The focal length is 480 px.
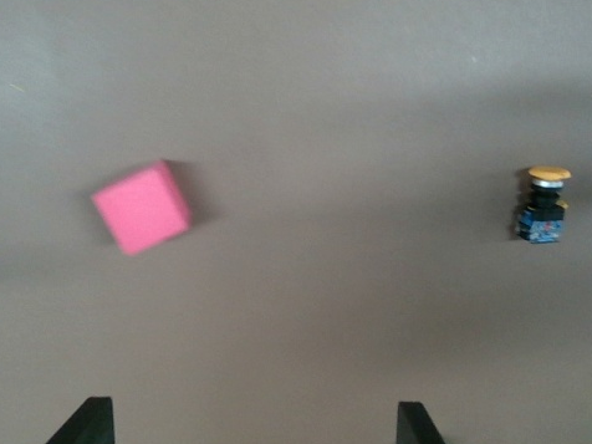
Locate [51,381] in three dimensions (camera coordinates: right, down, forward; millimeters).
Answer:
(-264, 172, 504)

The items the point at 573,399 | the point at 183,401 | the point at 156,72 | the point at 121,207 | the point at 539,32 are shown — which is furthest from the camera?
the point at 573,399

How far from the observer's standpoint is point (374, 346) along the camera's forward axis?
1.813 feet

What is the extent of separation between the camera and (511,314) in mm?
569

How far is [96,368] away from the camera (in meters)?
0.508

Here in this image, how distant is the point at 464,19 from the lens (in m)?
0.474

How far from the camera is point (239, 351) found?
52.9 centimetres

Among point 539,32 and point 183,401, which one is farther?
point 183,401

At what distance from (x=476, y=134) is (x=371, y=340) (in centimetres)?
25.1

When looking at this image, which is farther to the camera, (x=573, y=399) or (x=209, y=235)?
(x=573, y=399)

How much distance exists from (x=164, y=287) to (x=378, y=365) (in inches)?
10.30

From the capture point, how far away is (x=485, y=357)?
22.82 inches

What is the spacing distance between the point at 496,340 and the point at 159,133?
44.9cm

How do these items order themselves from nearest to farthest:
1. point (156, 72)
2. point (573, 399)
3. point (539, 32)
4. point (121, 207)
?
point (121, 207)
point (156, 72)
point (539, 32)
point (573, 399)

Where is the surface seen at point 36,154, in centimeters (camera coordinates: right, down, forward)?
(-24.2, -6.3, 44.5)

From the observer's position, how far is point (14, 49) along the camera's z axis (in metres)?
0.421

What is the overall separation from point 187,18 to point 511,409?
0.590 m

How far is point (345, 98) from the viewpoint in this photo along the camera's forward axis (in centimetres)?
47.6

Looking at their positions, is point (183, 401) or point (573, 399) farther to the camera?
point (573, 399)

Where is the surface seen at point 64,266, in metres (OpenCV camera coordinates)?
(-0.233, 0.045, 0.475)

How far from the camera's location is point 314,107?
474 millimetres

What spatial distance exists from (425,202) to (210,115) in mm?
240

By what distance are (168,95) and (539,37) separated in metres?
0.368
